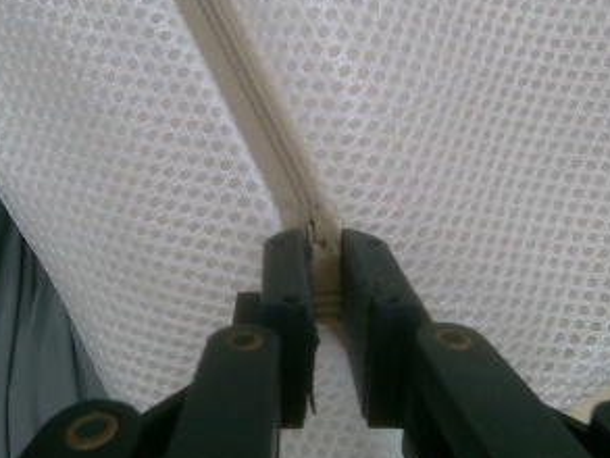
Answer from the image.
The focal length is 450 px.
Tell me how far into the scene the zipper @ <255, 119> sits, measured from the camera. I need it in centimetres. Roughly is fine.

10 centimetres.

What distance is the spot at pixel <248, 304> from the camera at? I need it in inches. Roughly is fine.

3 inches.

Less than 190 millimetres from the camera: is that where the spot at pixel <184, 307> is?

Yes.

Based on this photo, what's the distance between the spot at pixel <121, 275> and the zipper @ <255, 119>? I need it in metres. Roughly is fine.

0.05 metres.

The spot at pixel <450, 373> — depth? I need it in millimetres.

61 millimetres.

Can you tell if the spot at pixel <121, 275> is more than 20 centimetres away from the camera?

No.

